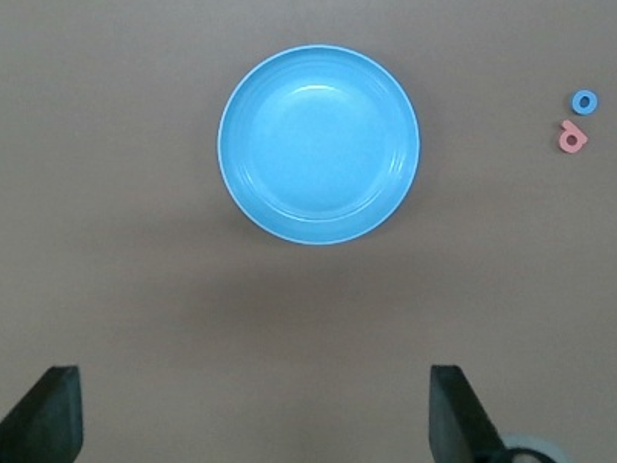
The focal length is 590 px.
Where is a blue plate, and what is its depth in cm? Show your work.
Pixel: (318, 132)
Opposite edges: (219, 145), (419, 145)
Span in pixels = 419 - 219 = 200 px
Actual span ≈ 19.7 cm
Depth = focal length * actual span / span in pixels = 590 * 19.7 / 200 = 58.1 cm
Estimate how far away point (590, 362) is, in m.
0.637
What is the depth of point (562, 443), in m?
0.650
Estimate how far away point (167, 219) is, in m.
0.616
